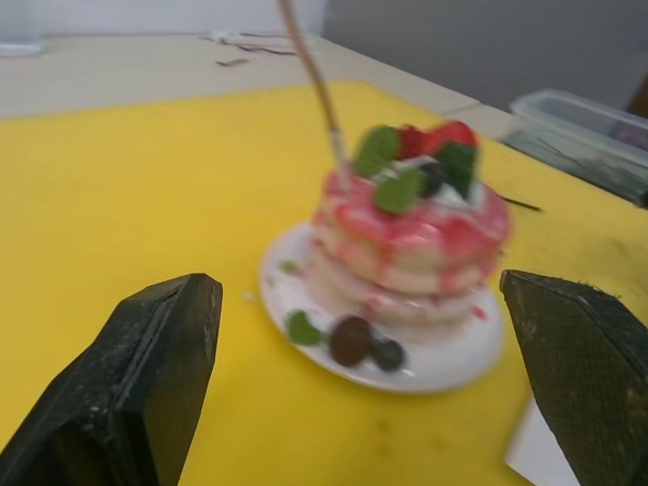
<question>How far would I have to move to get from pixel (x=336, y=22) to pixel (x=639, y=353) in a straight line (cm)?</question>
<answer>Approximately 91.1 cm.</answer>
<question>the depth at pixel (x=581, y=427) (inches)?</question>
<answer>Approximately 2.8 in.</answer>
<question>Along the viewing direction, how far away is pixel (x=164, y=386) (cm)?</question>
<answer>Approximately 6.2 cm.</answer>
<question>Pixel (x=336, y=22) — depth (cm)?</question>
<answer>Approximately 85.5 cm.</answer>
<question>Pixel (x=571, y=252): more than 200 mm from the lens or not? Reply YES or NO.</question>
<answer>YES.</answer>
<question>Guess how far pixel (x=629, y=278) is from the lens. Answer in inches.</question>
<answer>Approximately 11.5 in.</answer>
